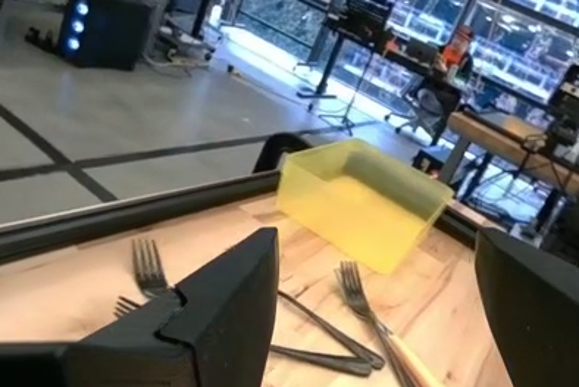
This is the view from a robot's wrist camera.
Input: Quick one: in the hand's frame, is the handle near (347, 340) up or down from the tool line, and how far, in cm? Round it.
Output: down: 23 centimeters
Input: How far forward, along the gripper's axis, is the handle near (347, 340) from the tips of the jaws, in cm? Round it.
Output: 24 centimeters
